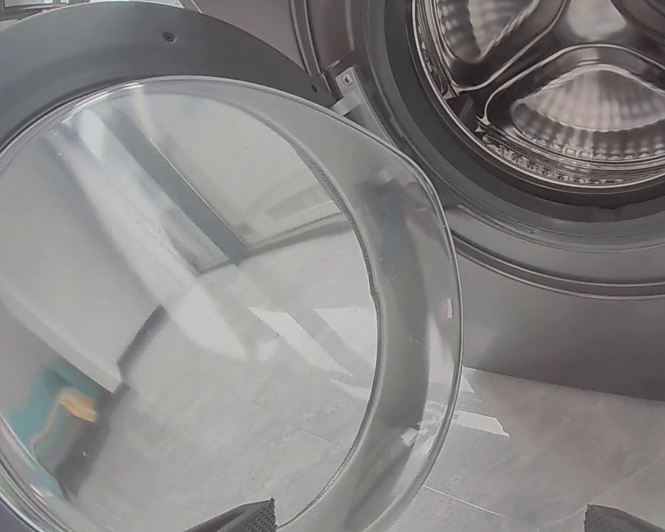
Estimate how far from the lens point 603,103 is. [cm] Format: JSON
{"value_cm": 37.3}
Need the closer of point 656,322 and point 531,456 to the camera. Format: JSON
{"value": "point 656,322"}
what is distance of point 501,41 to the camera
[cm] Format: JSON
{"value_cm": 42.7}
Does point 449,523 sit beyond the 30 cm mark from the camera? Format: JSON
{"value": true}
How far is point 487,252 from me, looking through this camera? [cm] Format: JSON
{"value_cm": 35.4}
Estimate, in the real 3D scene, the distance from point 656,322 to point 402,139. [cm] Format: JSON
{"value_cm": 32.3}
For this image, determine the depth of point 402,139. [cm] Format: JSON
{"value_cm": 32.0}
